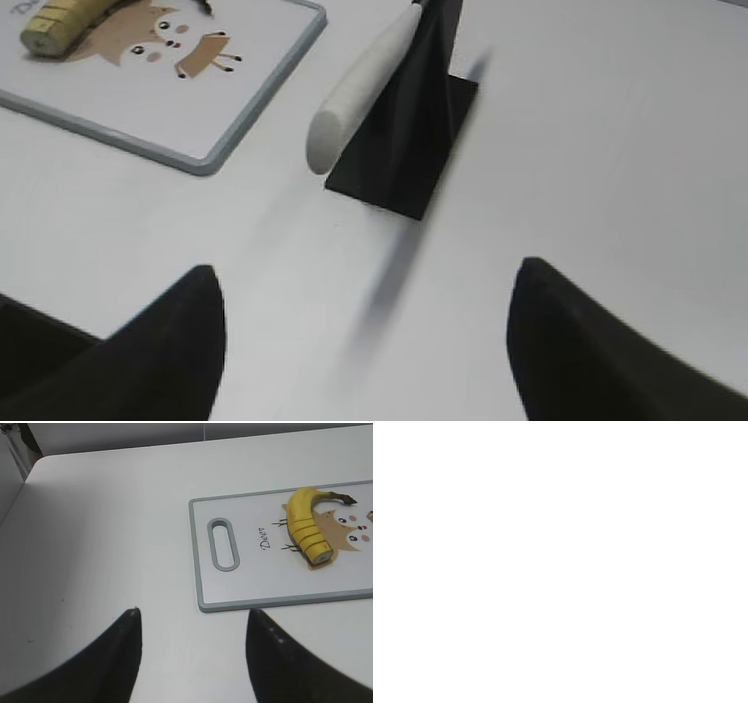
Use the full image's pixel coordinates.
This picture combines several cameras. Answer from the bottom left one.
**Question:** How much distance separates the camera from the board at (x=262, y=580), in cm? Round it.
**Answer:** About 40 centimeters

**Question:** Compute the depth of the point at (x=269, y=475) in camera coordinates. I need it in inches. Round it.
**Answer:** About 22 inches

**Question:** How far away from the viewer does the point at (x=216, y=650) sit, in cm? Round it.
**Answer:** About 34 centimeters

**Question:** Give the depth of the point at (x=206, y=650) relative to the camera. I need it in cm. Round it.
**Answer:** About 35 centimeters

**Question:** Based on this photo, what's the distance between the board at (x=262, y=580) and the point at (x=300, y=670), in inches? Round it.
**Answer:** About 13 inches

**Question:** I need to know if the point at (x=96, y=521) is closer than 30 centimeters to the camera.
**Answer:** No

